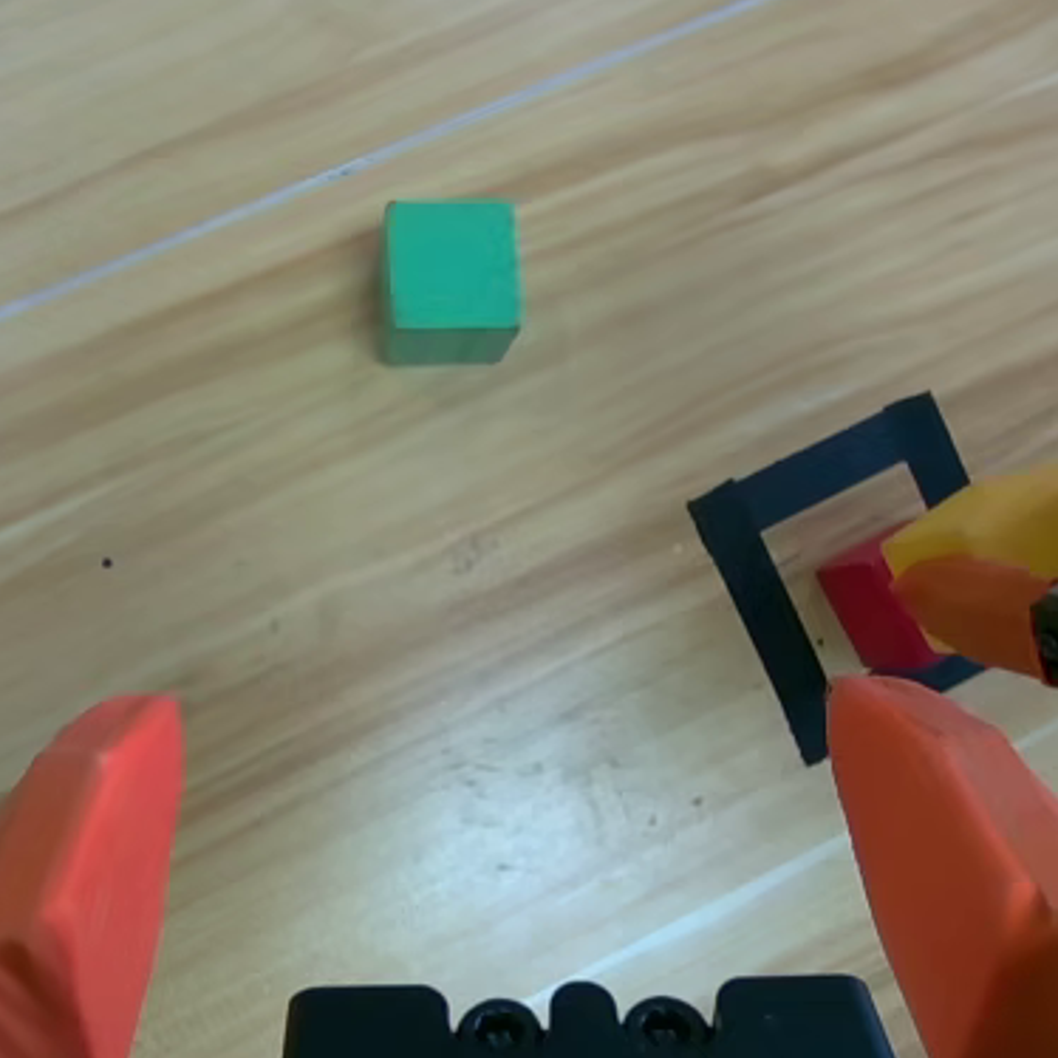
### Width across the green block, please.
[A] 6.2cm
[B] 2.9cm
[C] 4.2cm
C

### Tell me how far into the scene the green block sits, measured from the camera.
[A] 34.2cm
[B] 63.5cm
A

